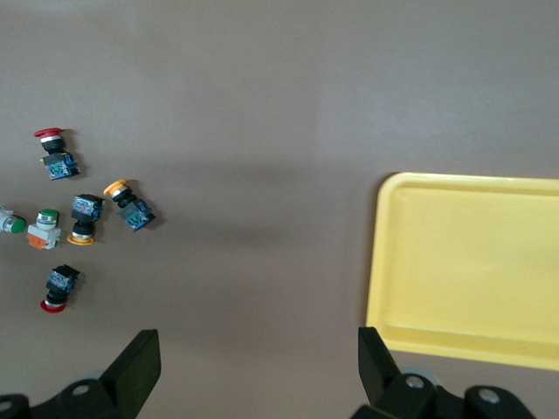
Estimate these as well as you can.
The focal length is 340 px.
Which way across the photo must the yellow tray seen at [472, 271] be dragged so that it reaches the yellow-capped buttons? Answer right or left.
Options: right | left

left

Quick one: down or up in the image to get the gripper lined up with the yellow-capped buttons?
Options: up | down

up

